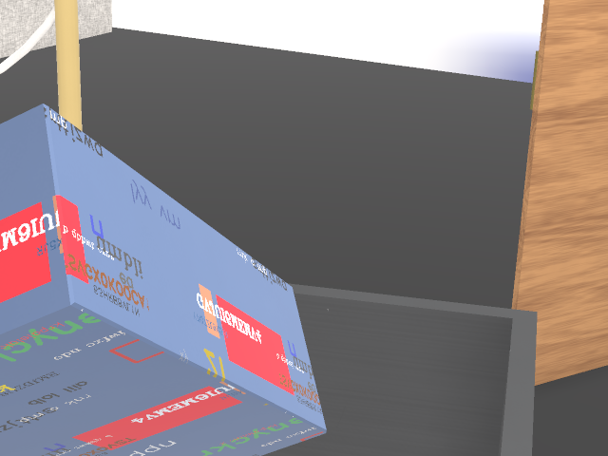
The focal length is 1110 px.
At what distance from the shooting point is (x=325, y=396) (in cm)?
53.5

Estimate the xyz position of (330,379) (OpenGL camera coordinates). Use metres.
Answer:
(0.012, -0.072, -0.532)

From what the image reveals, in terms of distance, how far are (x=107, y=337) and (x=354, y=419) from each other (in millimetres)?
264

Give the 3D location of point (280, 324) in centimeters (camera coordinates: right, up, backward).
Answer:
(-0.8, -3.5, -40.5)

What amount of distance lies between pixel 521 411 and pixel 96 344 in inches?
7.53

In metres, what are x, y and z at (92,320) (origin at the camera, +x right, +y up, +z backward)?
(-0.053, -0.023, -0.280)

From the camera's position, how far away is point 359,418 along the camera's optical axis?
0.535 m

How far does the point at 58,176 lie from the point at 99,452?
12.2 centimetres

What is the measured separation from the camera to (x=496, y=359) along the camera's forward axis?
1.675ft

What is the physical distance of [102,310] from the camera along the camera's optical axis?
0.282 m

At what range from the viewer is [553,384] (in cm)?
222.3

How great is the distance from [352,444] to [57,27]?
0.298 metres

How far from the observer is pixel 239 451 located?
0.405 m

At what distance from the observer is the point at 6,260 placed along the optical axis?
0.283m

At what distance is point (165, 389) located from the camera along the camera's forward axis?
0.333 m

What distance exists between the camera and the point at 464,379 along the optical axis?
51.7cm

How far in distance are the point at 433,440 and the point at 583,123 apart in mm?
1615
